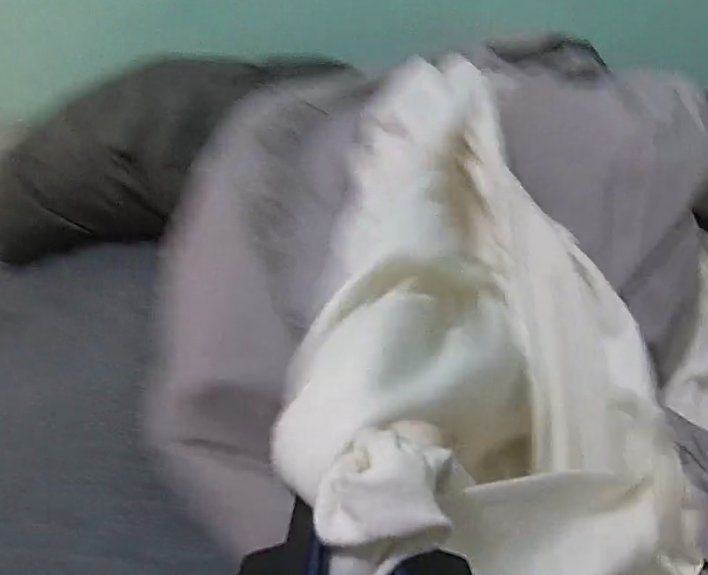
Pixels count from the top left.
The spot at column 640, row 58 sits 60 cm from the camera.
Between the spot at column 245, row 428 and the spot at column 347, row 133, the one that comes first in depth is the spot at column 245, row 428.
From the viewpoint of this photo, the spot at column 420, row 410 is 12 cm away.
In this photo, of the spot at column 284, row 354 and the spot at column 103, row 130, the more distant one is the spot at column 103, row 130.
The z-distance from the camera to the spot at column 604, row 260 is 27 cm.
